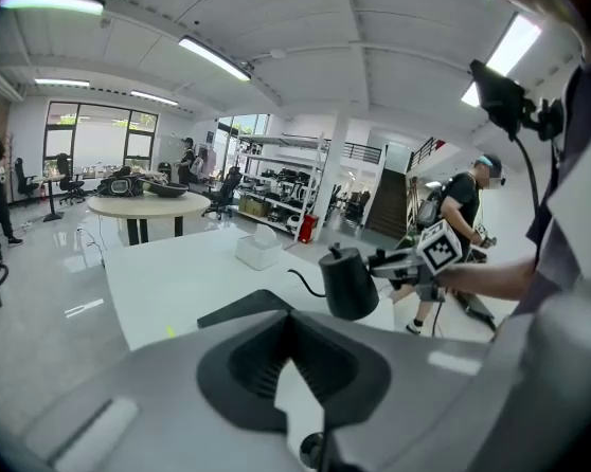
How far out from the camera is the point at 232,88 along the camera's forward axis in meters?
2.56

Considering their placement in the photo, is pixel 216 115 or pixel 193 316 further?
pixel 216 115

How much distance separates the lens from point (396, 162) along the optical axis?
263.58 inches

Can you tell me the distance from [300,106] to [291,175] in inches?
65.99

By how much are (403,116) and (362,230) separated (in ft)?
11.38

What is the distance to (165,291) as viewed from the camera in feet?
0.99

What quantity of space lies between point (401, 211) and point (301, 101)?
502.7cm

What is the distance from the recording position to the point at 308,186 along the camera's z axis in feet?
8.48

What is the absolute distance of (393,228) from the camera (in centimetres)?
510.5

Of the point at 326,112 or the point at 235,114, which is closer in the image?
the point at 326,112

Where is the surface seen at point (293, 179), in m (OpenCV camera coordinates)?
(-0.021, -1.026, 2.784)

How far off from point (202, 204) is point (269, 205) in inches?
88.08

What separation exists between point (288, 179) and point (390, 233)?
13.666 ft

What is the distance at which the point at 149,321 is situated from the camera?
222 mm

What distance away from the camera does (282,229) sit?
3074 mm

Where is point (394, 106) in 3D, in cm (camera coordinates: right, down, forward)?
(181.6, -229.7, 213.7)

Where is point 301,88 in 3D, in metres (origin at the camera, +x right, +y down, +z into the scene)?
(0.158, -2.822, 2.386)

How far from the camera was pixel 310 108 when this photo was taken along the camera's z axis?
281.5cm

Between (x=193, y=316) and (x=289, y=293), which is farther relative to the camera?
(x=289, y=293)

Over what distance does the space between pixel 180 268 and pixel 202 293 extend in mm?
130

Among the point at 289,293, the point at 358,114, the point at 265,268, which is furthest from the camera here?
the point at 358,114

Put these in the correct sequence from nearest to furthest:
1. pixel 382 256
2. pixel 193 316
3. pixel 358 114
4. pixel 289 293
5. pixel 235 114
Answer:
1. pixel 193 316
2. pixel 382 256
3. pixel 289 293
4. pixel 358 114
5. pixel 235 114

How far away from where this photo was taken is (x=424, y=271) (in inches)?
11.05
